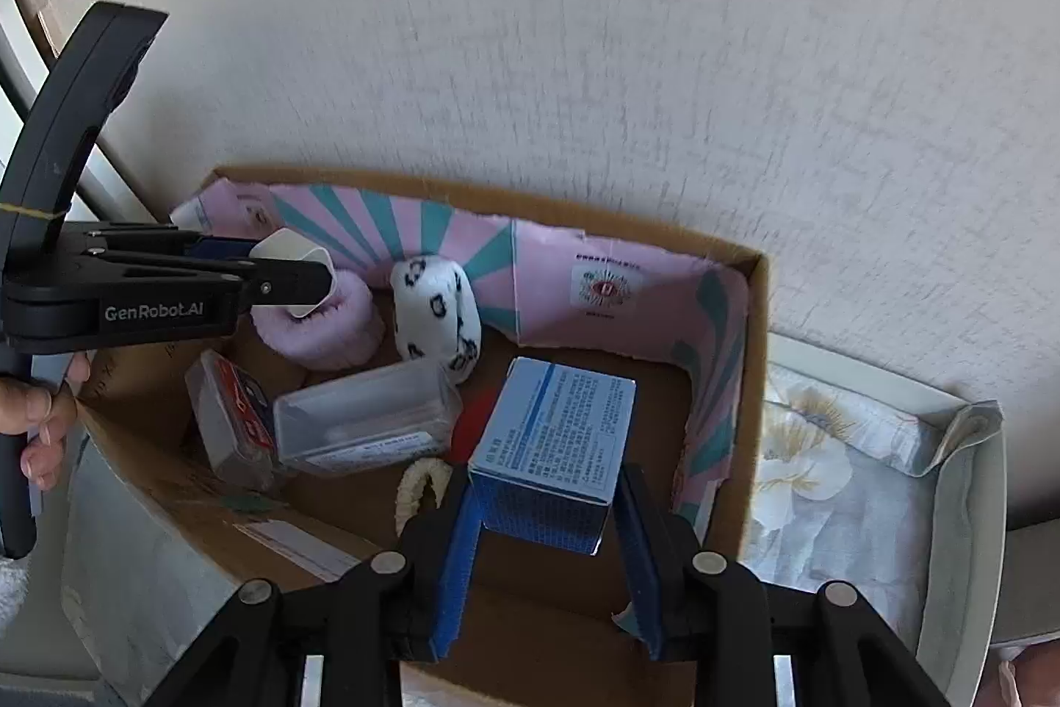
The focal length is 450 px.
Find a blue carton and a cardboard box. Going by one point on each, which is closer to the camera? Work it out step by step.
Blue carton: pixel (545, 463), depth ≈ 10.5 cm
Cardboard box: pixel (541, 645), depth ≈ 13.4 cm
Compare the depths: 10.5 < 13.4
Closer: blue carton
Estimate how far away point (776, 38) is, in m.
0.09
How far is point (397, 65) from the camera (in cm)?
13.9
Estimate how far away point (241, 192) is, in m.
0.22
